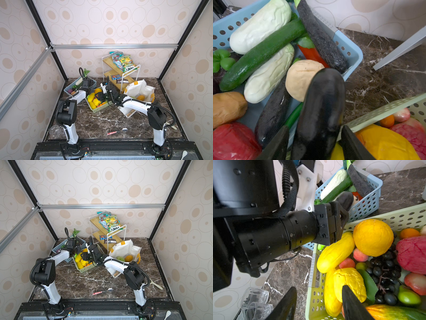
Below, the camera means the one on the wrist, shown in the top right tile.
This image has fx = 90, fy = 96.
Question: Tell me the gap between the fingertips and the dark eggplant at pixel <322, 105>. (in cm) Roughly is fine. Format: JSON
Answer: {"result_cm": 4}

